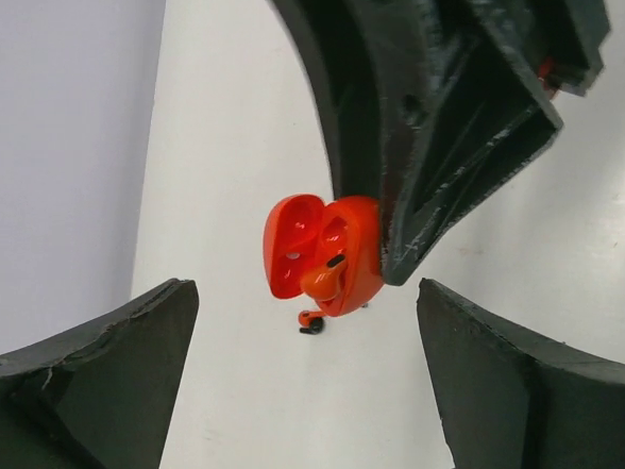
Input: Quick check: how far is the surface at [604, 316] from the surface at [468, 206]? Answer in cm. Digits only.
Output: 19.4
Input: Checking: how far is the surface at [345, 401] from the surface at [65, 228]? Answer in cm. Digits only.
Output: 45.4
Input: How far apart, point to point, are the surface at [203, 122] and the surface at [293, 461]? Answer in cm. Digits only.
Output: 42.2
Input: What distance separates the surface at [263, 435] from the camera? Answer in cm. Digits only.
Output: 45.7
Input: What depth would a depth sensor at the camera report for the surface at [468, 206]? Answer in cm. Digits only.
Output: 15.3
